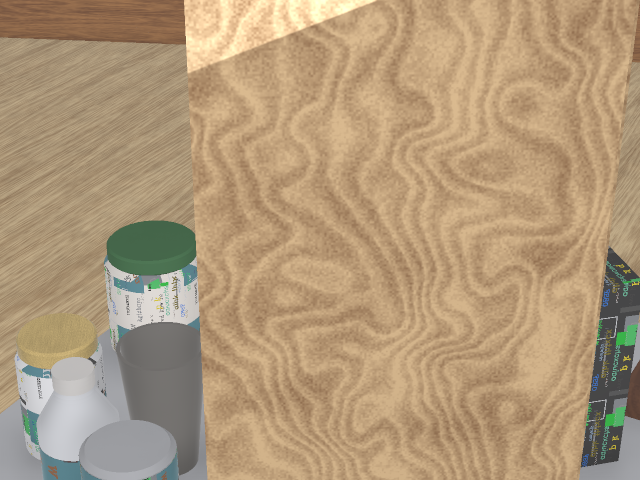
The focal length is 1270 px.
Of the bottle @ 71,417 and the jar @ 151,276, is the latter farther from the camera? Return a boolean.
true
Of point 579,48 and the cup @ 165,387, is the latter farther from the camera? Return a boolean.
true
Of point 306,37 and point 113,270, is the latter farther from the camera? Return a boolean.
true
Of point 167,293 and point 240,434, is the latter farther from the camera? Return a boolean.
false
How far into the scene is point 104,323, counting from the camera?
about 2.526 m
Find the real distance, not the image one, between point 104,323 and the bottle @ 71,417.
about 1.654 m
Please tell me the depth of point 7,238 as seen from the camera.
about 2.840 m
